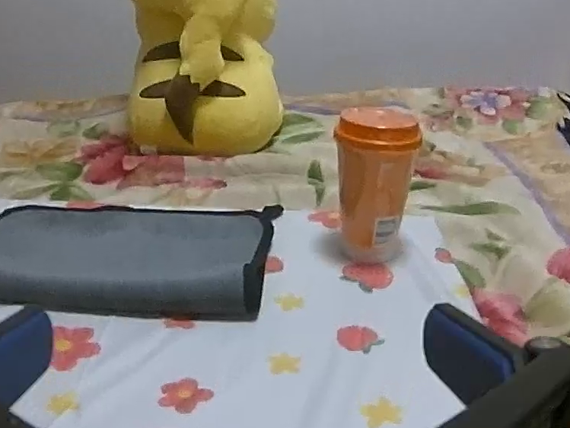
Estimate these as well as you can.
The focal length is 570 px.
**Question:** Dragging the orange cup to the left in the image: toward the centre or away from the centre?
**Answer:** toward the centre

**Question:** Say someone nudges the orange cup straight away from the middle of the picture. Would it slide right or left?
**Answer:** right

